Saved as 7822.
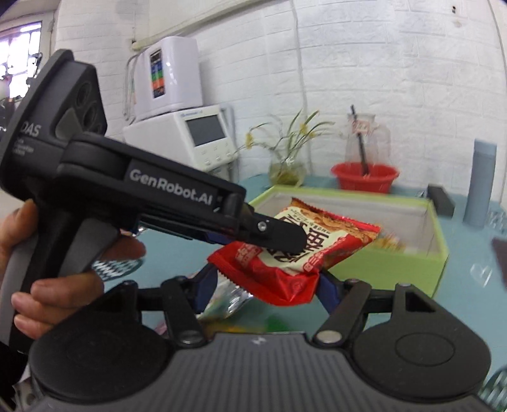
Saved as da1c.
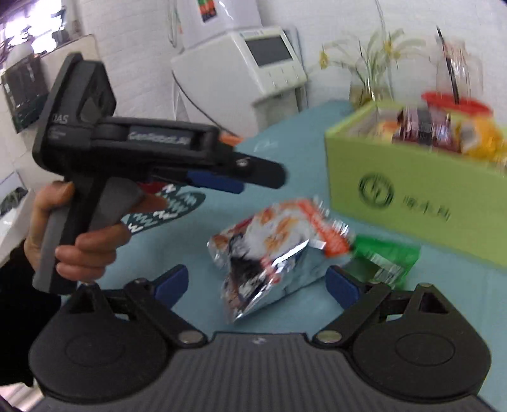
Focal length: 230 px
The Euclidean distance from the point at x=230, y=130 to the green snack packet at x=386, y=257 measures twenty-nine inches.
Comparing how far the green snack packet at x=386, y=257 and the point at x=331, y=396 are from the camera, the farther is the green snack packet at x=386, y=257.
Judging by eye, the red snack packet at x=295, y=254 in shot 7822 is five inches from the camera.
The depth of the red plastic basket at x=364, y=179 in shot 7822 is twenty inches.
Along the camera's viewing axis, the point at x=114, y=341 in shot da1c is two inches out.
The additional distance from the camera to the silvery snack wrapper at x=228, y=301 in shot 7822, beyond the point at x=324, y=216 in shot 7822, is four inches.
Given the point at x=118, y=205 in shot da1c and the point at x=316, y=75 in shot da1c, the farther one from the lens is the point at x=316, y=75 in shot da1c.
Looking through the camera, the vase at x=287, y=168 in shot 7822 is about twenty-six inches away.
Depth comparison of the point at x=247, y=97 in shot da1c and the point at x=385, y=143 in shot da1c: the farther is the point at x=247, y=97 in shot da1c.
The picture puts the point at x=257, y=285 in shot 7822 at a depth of five inches.
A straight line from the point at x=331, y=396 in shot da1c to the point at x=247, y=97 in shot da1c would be twenty-seven inches long.
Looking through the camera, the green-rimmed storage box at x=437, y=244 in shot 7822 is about eight inches away.
